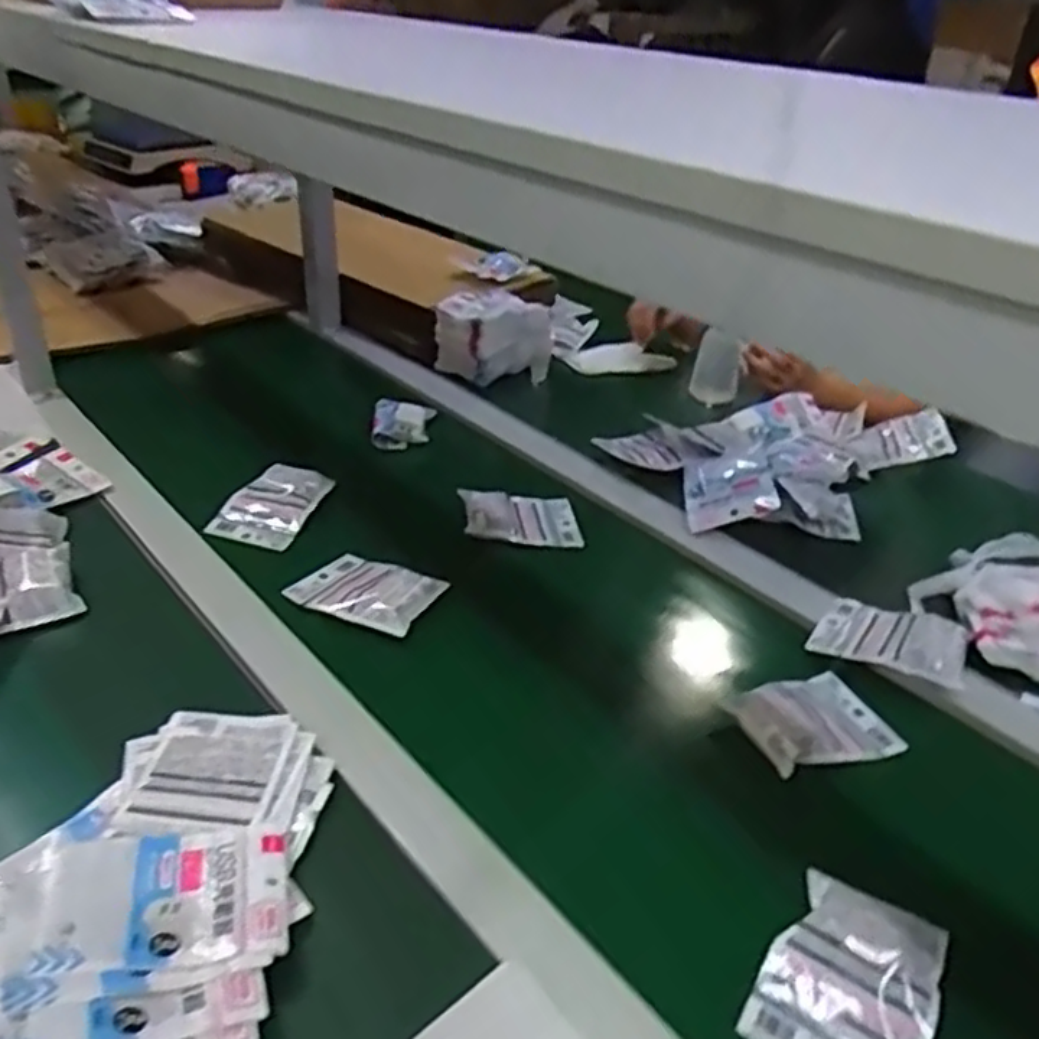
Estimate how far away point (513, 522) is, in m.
0.99
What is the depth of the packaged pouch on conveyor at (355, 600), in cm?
86.7
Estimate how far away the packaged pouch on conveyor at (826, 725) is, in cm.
74.7
